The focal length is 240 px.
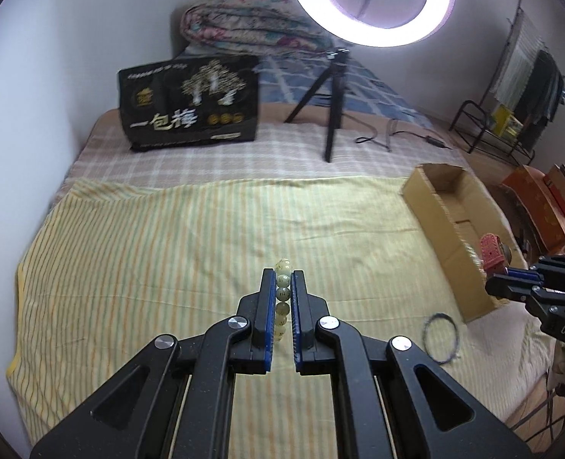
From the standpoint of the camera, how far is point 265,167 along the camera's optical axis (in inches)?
13.88

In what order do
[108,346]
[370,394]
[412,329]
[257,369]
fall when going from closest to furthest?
[370,394] → [257,369] → [108,346] → [412,329]

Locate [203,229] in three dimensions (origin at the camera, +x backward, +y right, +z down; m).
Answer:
(-0.270, -0.094, 0.001)

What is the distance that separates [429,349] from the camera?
0.718 feet

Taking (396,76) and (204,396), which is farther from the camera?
(396,76)

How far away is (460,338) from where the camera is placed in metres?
0.228

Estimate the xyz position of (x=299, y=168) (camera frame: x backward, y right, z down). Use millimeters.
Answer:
(-365, 27, -96)

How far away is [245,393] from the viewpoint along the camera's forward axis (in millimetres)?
178

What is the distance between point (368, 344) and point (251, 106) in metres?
0.373

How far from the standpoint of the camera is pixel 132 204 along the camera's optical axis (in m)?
0.267

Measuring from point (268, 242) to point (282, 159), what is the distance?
16.1 cm

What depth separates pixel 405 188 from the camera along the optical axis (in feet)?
1.146

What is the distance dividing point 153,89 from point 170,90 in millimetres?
29

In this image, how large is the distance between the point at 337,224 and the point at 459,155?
0.539m

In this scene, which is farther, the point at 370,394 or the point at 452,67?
the point at 452,67

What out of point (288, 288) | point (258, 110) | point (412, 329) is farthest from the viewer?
point (258, 110)

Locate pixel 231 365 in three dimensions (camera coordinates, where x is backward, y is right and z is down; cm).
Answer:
(-6.7, -1.7, 4.5)

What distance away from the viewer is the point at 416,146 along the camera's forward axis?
49.7 cm

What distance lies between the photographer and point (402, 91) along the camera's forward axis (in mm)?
1482

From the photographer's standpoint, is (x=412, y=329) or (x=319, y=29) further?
(x=319, y=29)

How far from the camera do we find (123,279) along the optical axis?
8.40 inches

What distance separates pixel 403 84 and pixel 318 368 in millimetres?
2048

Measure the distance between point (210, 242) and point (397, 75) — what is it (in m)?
1.892
